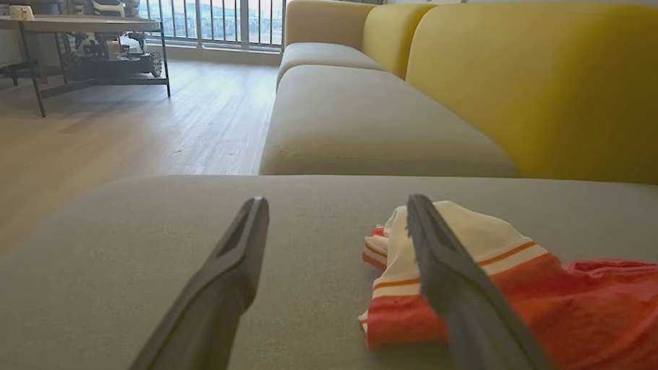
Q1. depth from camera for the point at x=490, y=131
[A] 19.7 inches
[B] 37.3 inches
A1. B

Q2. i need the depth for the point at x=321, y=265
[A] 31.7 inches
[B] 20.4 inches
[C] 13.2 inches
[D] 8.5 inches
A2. C

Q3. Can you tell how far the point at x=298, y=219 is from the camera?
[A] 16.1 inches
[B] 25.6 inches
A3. A

